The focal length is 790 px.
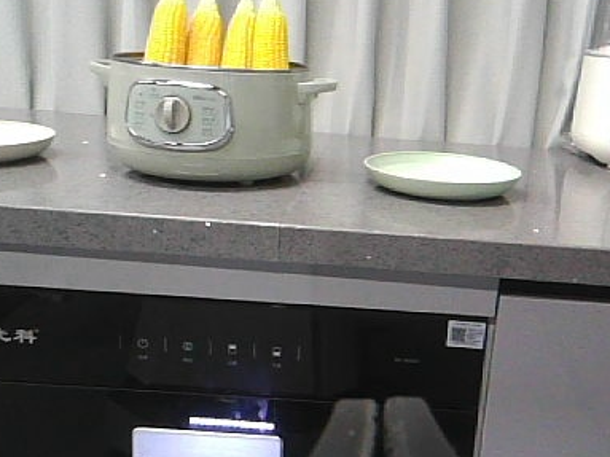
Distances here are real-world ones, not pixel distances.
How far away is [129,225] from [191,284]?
3.50 inches

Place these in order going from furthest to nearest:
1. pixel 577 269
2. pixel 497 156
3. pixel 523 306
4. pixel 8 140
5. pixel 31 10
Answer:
pixel 31 10 → pixel 497 156 → pixel 8 140 → pixel 523 306 → pixel 577 269

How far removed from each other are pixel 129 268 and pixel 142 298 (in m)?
0.036

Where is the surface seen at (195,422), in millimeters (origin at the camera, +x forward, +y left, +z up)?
(901, 123, -220)

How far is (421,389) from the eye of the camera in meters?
0.872

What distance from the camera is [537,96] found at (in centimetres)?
134.9

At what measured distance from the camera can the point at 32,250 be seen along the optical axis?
83.8 cm

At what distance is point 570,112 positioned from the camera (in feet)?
4.387

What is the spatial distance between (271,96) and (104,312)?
1.054ft

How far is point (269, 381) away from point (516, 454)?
0.294 m

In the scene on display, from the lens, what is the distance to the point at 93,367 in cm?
87.0

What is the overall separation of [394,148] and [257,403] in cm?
61.9

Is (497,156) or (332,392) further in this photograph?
(497,156)

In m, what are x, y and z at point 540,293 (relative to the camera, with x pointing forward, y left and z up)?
(0.817, -0.250, -0.069)

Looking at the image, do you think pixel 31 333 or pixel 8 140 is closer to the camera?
pixel 31 333

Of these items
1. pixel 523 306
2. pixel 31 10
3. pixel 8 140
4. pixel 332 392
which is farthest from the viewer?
pixel 31 10

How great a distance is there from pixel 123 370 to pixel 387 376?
0.294 metres

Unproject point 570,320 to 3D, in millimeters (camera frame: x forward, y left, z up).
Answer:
(809, -280, -98)

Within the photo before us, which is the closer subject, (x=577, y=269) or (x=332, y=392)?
(x=577, y=269)

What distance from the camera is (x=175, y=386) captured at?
0.895m

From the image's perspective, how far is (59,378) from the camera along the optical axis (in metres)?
0.880

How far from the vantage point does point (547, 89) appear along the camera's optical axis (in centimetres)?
134.6

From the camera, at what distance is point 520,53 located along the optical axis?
132.5 cm
